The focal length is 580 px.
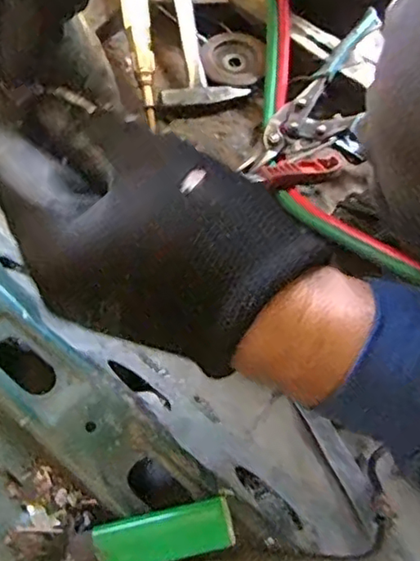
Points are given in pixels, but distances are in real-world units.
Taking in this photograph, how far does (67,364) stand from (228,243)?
151mm

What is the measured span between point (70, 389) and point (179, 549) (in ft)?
0.32

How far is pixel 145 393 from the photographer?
1.255 feet

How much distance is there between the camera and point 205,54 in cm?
71.3

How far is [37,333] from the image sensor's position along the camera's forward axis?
1.068 ft

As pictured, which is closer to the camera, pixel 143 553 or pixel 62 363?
pixel 143 553

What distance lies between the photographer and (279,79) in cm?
67.8

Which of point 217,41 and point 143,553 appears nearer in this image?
point 143,553

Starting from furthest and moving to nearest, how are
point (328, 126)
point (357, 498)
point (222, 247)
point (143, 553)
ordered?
point (328, 126)
point (357, 498)
point (143, 553)
point (222, 247)

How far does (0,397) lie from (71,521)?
7.5 centimetres

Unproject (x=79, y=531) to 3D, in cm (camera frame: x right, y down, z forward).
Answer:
(-6.6, 12.7, 29.8)

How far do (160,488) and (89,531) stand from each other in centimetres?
4.1

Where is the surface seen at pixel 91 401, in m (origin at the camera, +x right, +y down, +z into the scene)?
(-0.065, 0.066, 0.317)

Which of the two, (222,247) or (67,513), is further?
(67,513)

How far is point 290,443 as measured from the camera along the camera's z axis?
416mm

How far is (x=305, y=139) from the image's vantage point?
658 millimetres

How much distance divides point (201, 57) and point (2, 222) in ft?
1.25

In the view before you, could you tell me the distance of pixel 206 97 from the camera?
685 millimetres

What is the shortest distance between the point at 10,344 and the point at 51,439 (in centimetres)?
5.7

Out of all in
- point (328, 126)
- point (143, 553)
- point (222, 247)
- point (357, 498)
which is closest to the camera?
point (222, 247)

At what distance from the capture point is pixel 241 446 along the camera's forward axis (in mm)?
393

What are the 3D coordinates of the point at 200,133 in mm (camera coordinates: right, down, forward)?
(-11, -175, 685)

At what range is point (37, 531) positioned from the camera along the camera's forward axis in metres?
0.30
